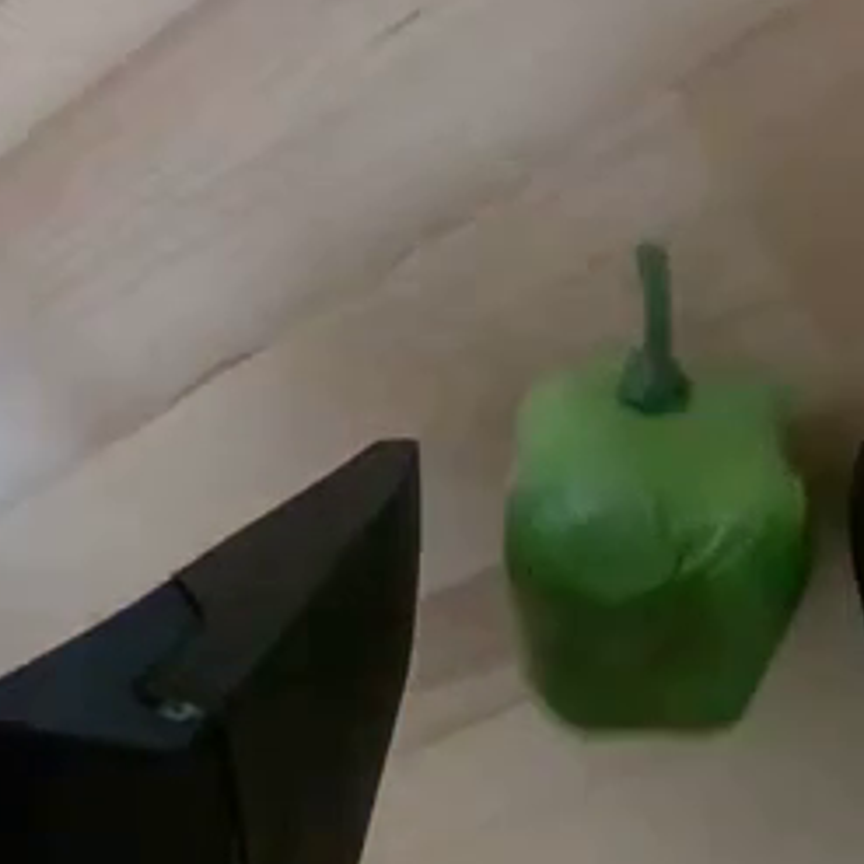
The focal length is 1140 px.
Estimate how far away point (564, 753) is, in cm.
12.2
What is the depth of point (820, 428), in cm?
10.8
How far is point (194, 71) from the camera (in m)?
0.11
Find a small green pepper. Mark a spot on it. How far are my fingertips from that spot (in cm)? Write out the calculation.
Where the fingertips would meet: at (647, 497), depth ≈ 11.0 cm
Small green pepper: at (655, 575), depth ≈ 9.0 cm
Ahead = object depth - fingertip depth = 9.0 - 11.0 = -2.0 cm
Right of the fingertips ≈ -0.1 cm
Down from the fingertips ≈ 0.3 cm
Straight-line distance = √(ahead² + right² + down²) = √((-2.0)² + (-0.1)² + 0.3²) = 2.0 cm
